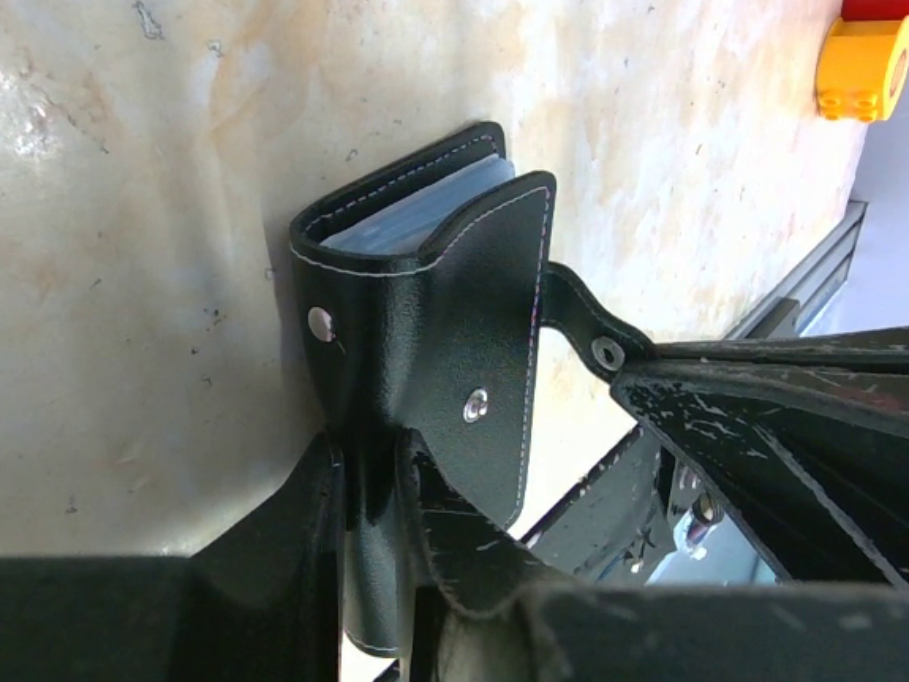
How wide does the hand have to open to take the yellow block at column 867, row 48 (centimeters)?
4.8 cm
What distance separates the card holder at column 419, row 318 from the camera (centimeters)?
12.6 cm
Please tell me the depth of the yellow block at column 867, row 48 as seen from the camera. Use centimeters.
34.8 cm
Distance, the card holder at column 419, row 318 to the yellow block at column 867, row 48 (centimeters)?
36.6 cm
